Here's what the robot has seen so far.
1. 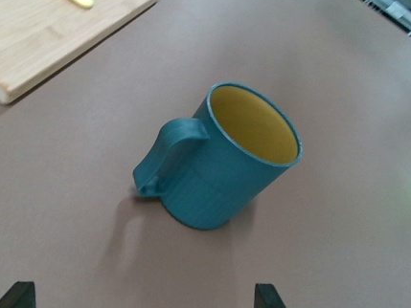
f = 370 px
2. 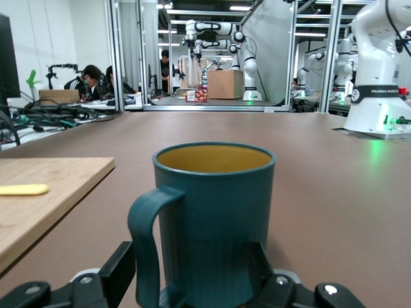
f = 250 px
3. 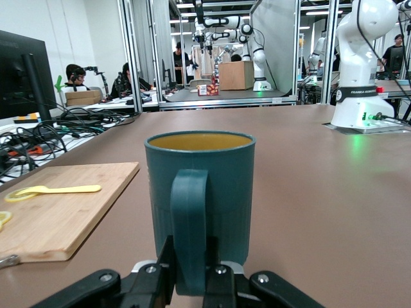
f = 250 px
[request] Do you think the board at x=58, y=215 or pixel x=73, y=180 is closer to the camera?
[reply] board at x=58, y=215
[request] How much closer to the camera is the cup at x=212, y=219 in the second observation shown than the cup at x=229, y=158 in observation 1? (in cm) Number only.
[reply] 12.8
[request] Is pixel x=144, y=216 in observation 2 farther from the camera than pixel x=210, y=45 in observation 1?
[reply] no
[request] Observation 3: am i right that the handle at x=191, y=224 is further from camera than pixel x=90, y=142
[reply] no
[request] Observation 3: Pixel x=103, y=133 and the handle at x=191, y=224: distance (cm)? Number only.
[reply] 103.5
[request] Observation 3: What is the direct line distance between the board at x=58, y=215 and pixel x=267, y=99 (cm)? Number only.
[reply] 194.9
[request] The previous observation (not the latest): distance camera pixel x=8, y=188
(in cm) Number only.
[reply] 29.5
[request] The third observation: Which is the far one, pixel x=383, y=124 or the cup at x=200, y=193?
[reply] pixel x=383, y=124
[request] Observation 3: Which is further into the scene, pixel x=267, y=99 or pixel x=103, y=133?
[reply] pixel x=267, y=99
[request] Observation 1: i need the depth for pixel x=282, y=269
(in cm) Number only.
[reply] 32.9
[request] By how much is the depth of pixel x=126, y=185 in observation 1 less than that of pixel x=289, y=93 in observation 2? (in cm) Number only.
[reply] 170.2
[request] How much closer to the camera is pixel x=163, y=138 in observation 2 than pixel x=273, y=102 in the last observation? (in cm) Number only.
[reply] 137.0
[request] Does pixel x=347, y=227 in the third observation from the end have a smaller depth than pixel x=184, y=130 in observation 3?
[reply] yes
